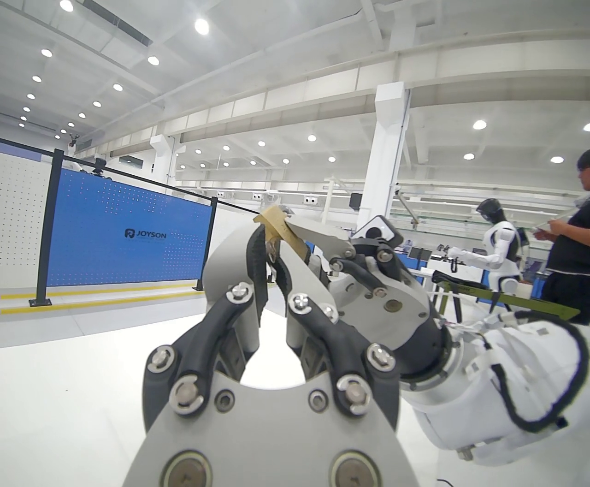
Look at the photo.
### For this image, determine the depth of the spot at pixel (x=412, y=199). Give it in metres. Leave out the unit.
5.93

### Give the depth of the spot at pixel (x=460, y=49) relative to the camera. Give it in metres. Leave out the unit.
2.81

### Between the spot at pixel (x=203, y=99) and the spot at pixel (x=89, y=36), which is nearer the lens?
spot at pixel (x=89, y=36)

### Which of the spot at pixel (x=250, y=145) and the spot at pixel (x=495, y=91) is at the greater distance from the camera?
spot at pixel (x=250, y=145)

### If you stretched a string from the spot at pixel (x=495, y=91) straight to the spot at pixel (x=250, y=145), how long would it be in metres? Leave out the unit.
5.36

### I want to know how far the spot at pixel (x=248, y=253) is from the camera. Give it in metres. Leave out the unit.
0.12

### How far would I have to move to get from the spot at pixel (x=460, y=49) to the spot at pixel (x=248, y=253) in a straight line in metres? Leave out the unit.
4.67

